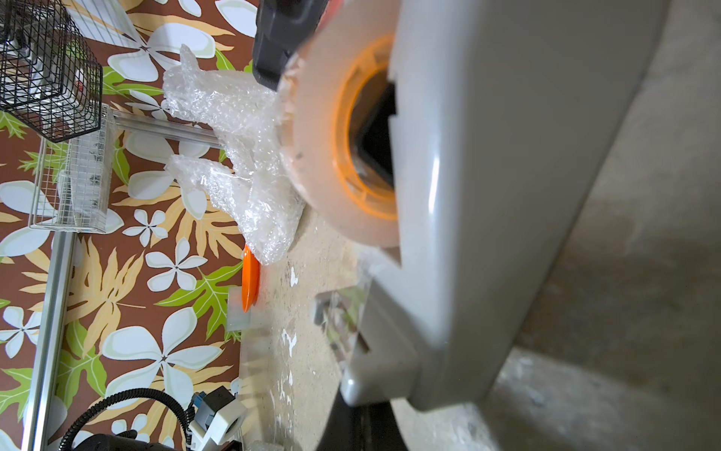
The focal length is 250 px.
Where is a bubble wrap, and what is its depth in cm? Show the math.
Location: (223, 99)
Opposite edges: (163, 77), (302, 211)
Size in the image = sqrt((302 - 163)**2 + (211 - 77)**2) = 193 px
Real size ~ 18.4 cm
Distance from the camera = focal length * real size / size in the image = 250 * 18.4 / 193 = 23.8 cm
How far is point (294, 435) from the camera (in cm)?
24.6
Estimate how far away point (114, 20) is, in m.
0.40
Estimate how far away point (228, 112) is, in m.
0.23
